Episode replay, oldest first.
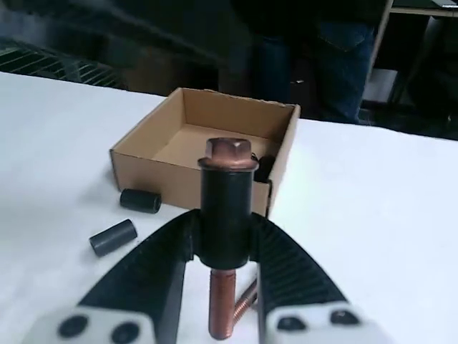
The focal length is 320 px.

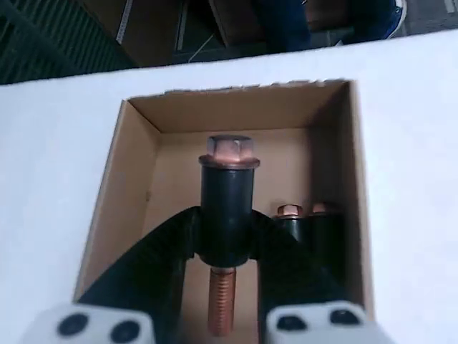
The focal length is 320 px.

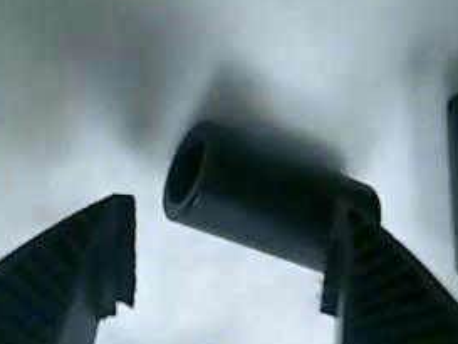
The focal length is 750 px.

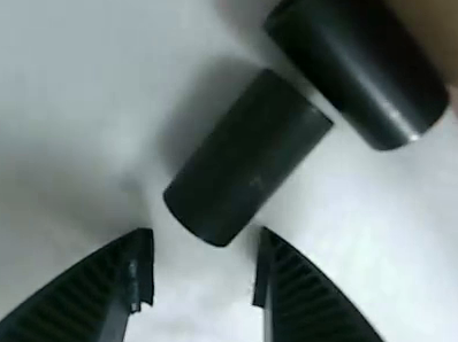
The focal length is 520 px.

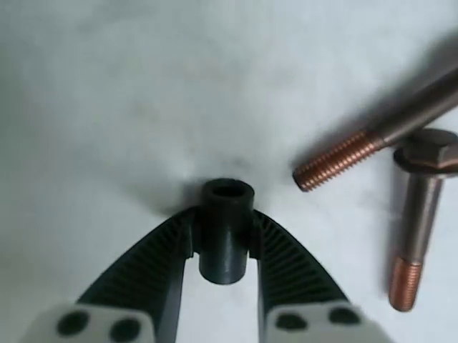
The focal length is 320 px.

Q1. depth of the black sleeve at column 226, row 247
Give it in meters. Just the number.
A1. 0.12

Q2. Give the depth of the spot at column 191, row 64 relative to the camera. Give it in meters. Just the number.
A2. 0.11

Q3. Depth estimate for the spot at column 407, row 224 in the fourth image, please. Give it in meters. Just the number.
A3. 0.13

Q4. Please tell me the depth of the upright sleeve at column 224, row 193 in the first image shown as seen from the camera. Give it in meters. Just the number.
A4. 0.11

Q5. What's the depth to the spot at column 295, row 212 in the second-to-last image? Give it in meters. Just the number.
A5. 0.13

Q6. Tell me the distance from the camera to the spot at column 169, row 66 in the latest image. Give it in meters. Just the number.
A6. 0.11

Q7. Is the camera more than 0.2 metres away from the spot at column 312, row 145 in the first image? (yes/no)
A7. Yes

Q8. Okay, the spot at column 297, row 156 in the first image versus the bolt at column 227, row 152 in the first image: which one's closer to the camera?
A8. bolt at column 227, row 152 in the first image

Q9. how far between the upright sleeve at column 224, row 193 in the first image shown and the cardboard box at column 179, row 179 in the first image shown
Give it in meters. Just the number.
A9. 0.18

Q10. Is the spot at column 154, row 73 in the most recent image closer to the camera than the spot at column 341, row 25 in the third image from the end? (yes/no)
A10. Yes

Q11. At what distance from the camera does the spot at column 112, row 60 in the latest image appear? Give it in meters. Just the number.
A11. 0.11

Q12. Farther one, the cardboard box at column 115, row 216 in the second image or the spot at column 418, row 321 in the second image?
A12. cardboard box at column 115, row 216 in the second image

